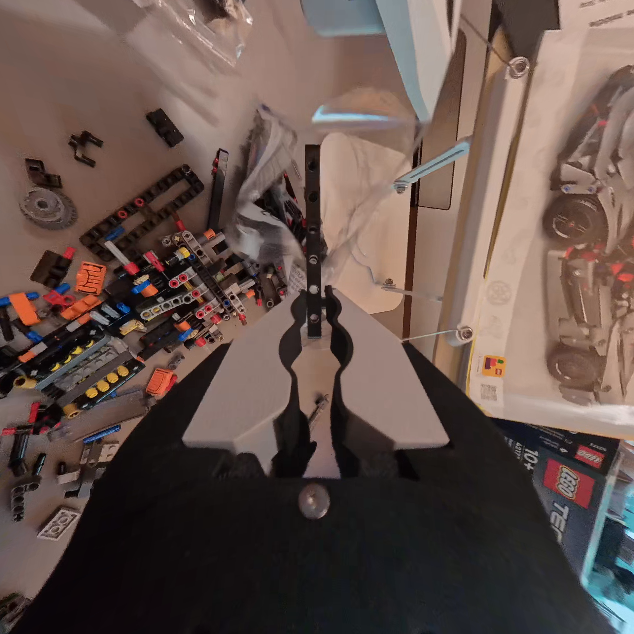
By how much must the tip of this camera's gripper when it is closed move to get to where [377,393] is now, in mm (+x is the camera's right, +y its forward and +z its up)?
(17, -77, -37)

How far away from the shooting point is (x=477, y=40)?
0.431 metres

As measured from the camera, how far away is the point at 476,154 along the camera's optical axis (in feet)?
0.695

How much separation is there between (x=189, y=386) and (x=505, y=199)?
23.9cm

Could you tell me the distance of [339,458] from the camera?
0.414 metres

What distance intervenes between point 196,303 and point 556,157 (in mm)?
298

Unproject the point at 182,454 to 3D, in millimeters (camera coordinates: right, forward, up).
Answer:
(-31, 60, -31)

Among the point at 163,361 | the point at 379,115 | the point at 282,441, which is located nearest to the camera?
the point at 282,441

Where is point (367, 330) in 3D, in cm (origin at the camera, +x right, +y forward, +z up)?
(1.9, 10.1, -0.5)

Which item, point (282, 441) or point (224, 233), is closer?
point (282, 441)

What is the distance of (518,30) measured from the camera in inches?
7.62

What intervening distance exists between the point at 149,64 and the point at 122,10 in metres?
0.031

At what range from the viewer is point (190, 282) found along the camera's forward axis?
0.745 feet

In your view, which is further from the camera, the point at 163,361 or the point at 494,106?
the point at 163,361

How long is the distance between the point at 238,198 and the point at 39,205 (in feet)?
0.434

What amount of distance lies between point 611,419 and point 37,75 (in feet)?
1.544

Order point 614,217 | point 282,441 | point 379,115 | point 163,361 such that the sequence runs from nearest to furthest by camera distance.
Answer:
1. point 282,441
2. point 379,115
3. point 614,217
4. point 163,361

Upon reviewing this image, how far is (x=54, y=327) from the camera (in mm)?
204

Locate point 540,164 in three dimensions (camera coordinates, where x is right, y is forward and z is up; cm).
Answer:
(15.8, 18.8, 10.8)

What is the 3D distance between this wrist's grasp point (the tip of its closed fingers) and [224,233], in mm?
139

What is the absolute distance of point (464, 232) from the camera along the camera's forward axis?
0.714ft

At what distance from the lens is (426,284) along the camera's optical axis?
475 mm

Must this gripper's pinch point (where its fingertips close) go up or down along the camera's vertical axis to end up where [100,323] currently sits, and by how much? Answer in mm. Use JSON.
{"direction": "down", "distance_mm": 20}

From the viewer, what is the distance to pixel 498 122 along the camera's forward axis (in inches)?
7.51

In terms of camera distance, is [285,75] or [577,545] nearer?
[285,75]

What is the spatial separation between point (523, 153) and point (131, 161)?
0.968 feet

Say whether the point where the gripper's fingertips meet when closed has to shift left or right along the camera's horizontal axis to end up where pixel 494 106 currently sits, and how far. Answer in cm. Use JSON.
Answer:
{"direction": "right", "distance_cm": 12.9}
